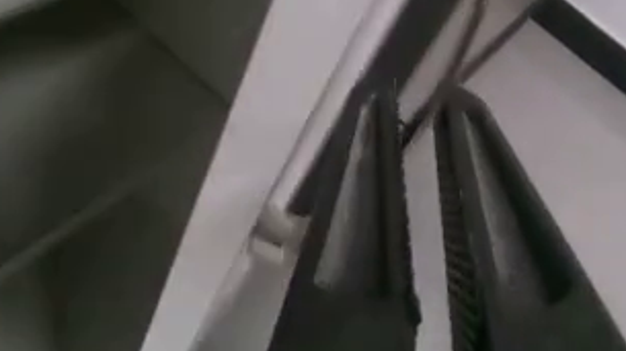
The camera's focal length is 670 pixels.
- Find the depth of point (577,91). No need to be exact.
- 91 cm
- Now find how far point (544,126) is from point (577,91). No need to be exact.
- 7 cm
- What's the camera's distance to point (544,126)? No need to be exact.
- 90 cm
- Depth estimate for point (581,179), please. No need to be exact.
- 87 cm
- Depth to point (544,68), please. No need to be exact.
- 92 cm
